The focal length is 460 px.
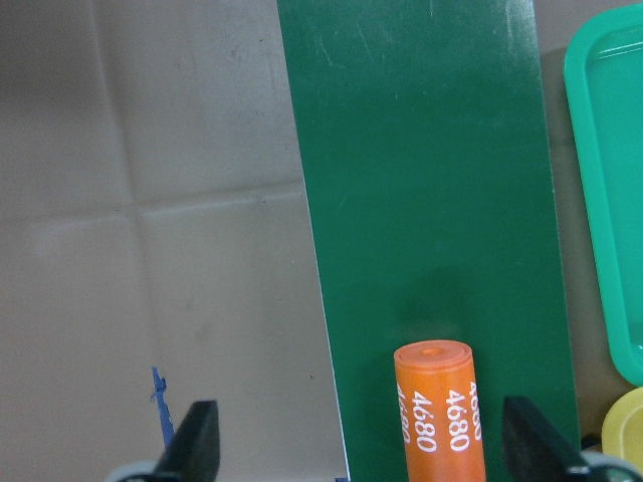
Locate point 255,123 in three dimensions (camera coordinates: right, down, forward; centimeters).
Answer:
(-5.6, -9.0, 36.3)

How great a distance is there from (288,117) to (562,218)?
0.22 m

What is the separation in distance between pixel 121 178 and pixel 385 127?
22.7cm

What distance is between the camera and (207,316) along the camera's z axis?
1.256 feet

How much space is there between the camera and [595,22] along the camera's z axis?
0.30 meters

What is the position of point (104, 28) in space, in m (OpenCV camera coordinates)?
(-0.178, -0.168, 0.370)

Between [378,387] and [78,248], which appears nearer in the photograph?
[378,387]

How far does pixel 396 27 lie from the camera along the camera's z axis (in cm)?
27.7

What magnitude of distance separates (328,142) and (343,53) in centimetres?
5.4

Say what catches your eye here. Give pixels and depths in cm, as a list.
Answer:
- orange cylinder (440, 408): 23.2 cm

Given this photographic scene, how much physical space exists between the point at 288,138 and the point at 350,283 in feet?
0.44

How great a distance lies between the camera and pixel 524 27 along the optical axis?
0.883ft

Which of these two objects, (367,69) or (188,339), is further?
(188,339)

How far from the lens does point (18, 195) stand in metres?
0.39

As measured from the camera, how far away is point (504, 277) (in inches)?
11.20

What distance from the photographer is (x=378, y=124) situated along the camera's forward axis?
0.28 metres

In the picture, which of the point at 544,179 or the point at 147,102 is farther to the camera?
the point at 147,102

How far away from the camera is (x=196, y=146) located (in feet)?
1.22
